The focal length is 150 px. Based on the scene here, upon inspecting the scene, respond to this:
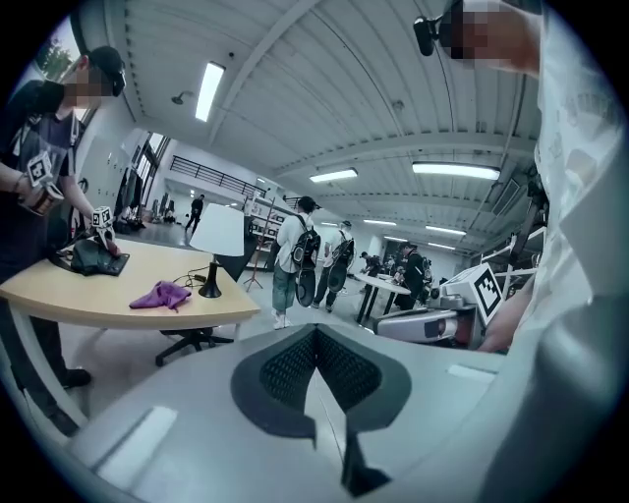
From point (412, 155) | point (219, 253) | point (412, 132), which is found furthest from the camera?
point (412, 155)

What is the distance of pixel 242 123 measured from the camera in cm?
203.6

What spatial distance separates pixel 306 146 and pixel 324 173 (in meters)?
0.655

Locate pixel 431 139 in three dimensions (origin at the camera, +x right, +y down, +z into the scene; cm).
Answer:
(154.0, -144.6, 133.6)

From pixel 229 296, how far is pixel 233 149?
398.3 centimetres

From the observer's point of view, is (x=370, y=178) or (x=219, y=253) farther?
(x=370, y=178)

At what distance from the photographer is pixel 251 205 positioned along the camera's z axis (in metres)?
3.255

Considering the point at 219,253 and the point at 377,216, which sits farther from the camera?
the point at 377,216

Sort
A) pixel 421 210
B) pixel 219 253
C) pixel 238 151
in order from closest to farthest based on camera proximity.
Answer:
1. pixel 219 253
2. pixel 238 151
3. pixel 421 210

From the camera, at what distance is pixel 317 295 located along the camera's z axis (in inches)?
102.08

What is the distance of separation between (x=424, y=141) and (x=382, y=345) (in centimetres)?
246.2

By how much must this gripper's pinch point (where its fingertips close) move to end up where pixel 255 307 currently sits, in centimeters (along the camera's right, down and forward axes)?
(-24.9, 17.9, 45.3)

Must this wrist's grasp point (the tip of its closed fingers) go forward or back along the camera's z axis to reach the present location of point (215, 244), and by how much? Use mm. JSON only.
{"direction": "forward", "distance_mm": 331}

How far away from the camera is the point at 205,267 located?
78.8cm

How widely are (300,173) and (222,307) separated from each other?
3.926 metres

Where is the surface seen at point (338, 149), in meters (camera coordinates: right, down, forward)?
(0.466, -1.884, 2.418)

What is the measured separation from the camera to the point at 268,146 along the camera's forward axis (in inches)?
109.05

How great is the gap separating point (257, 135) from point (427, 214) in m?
4.911

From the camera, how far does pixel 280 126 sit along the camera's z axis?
81.46 inches

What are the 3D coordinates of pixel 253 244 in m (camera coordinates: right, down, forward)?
(-0.402, -0.044, 0.941)

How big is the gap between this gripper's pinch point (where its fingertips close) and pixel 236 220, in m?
0.510

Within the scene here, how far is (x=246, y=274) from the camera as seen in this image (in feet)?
10.486

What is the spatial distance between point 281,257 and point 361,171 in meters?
2.675

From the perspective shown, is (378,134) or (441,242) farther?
(441,242)

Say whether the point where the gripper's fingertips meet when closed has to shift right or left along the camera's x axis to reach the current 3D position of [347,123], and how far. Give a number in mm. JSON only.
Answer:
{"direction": "right", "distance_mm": 485}

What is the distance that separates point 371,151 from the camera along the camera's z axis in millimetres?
2001

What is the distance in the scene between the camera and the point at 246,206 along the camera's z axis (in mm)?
3590
